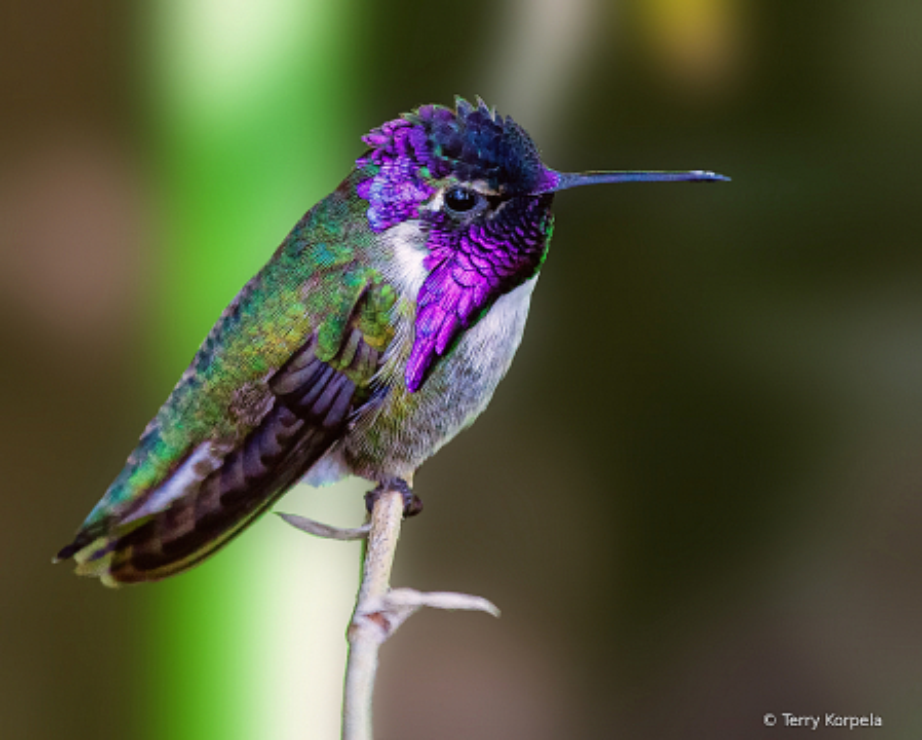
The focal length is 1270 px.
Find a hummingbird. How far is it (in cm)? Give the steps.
Pixel: (346, 344)
Endpoints: (99, 578), (536, 153)
Span in the image = √((536 - 99)² + (578 - 153)²) = 610 px
Actual span ≈ 6.0 cm
Distance from the camera = focal length × actual span / span in the image = 1270 × 6.0 / 610 = 12.5 cm
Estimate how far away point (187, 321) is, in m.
0.145
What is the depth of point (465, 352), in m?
0.128
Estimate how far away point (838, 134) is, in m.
0.168
